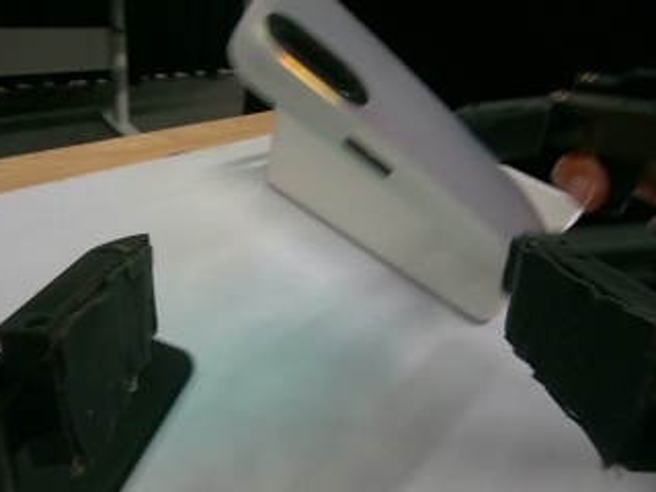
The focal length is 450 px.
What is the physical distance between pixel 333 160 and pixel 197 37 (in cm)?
229.3

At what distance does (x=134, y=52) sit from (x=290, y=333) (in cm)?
224.6

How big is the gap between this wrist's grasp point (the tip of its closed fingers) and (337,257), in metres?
0.287

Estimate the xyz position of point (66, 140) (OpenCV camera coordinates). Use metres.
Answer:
(-1.008, -0.408, 1.624)

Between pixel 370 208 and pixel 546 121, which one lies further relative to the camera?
pixel 370 208

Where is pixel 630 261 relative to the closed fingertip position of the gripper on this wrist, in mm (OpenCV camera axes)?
(78, -3, 10)

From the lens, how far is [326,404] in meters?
0.276

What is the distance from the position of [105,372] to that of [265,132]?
0.580m

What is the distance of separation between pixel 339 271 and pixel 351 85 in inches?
10.93

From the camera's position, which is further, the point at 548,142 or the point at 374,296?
the point at 374,296

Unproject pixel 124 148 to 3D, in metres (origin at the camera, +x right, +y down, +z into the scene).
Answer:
(-0.239, -0.114, 0.500)

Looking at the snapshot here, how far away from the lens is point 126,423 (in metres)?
0.222

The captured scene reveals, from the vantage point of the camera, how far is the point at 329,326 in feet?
1.081

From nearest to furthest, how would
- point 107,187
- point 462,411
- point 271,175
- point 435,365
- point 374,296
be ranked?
point 462,411
point 435,365
point 374,296
point 107,187
point 271,175

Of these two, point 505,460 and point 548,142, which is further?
point 505,460

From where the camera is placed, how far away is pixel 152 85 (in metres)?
2.215

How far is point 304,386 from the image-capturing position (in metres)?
0.282

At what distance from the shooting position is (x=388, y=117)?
120mm

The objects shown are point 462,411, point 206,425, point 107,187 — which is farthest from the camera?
point 107,187

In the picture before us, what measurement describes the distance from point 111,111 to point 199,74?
0.808m

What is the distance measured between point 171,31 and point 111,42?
72.5 cm

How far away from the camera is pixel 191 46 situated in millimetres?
2319

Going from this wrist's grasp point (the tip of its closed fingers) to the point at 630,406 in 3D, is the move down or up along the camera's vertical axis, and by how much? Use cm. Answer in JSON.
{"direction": "down", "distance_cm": 1.8}

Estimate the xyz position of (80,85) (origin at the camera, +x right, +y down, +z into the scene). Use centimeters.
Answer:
(-115.2, -75.3, 196.9)

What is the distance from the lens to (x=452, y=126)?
17.2 centimetres

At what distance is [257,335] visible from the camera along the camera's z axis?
30.5 centimetres

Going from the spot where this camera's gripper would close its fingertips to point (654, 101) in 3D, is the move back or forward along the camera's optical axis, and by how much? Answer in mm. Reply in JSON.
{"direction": "forward", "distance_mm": 71}
